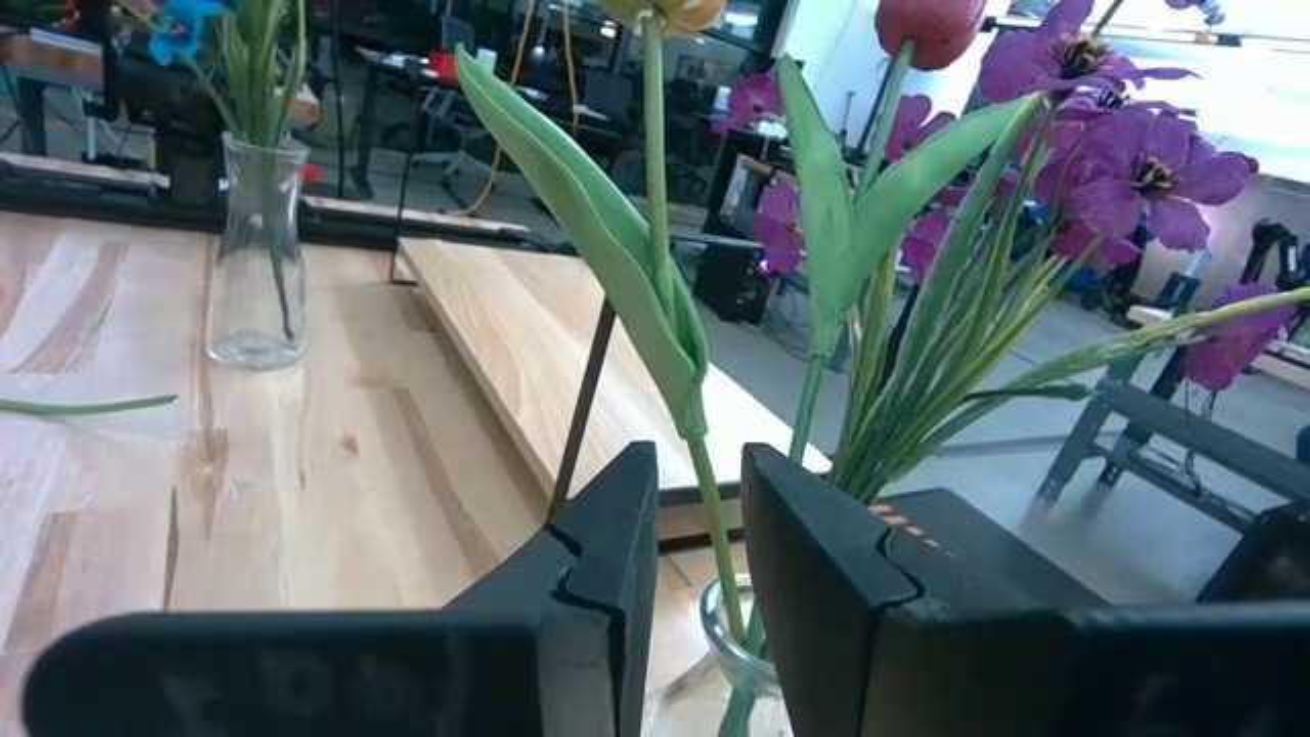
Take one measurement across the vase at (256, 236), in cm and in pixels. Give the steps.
Real span ≈ 14.0 cm
Edge pixels: (254, 367), (259, 146)
Span in pixels = √((259 − 254)² + (367 − 146)²) = 221 px
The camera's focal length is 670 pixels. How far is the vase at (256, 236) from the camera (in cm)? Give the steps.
Depth = focal length × real span ÷ span in pixels = 670 × 14.0 ÷ 221 = 42.4 cm
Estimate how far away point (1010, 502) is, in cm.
247.6
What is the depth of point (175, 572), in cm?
27.2
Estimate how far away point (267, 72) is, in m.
0.385
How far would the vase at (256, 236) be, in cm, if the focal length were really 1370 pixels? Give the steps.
Depth = focal length × real span ÷ span in pixels = 1370 × 14.0 ÷ 221 = 86.8 cm
